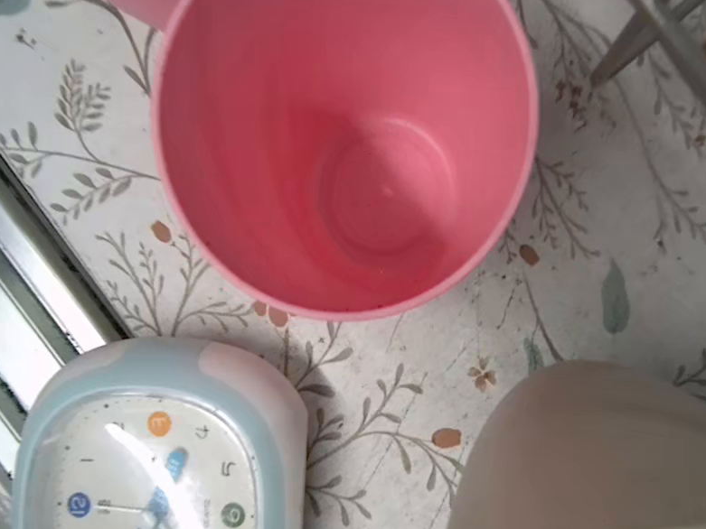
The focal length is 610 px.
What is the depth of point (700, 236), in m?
0.23
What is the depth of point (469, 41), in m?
0.15
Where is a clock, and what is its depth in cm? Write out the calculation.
Location: (159, 479)
Endpoints: (13, 498), (301, 512)
Span in pixels = √((301 − 13)² + (512 − 498)²) = 288 px
Actual span ≈ 9.2 cm
Depth = focal length × actual span / span in pixels = 610 × 9.2 / 288 = 19.5 cm
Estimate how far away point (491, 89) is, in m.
0.15
